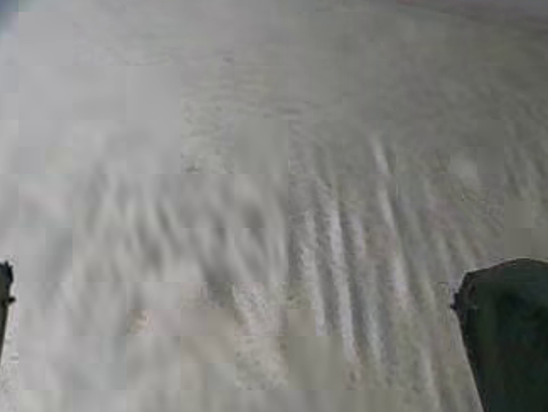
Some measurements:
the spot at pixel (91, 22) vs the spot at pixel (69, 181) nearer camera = spot at pixel (69, 181)
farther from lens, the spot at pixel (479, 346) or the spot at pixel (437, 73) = spot at pixel (437, 73)
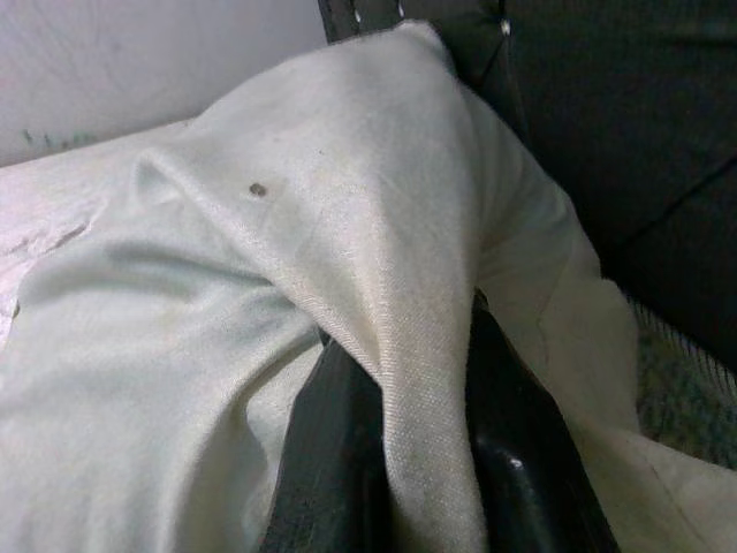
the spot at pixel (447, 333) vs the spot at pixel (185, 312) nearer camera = spot at pixel (447, 333)
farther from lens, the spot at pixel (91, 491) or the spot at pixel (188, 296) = spot at pixel (188, 296)
